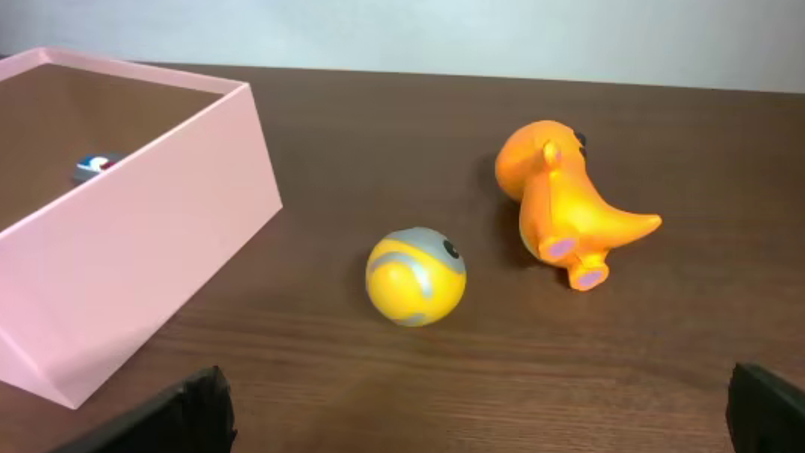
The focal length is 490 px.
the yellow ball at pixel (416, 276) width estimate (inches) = 2.3
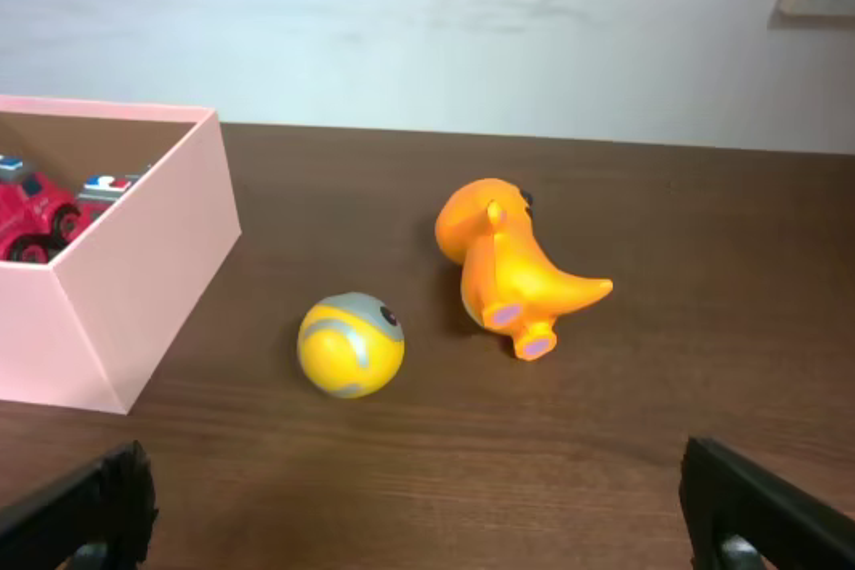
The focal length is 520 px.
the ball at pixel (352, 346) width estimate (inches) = 2.3
